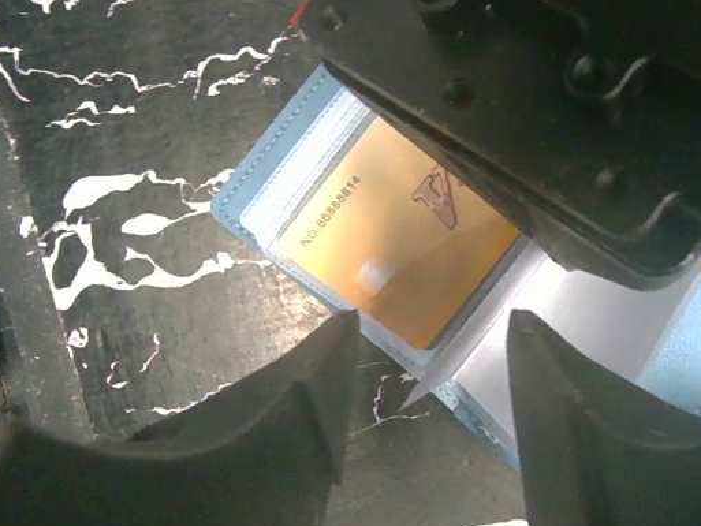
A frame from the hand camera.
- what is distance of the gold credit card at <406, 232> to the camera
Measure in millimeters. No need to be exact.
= 170
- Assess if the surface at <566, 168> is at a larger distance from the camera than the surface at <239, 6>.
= No.
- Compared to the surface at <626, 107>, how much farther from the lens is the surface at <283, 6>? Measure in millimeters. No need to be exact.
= 134
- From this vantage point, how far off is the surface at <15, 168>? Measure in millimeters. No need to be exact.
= 206
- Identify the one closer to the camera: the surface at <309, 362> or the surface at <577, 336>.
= surface at <309, 362>
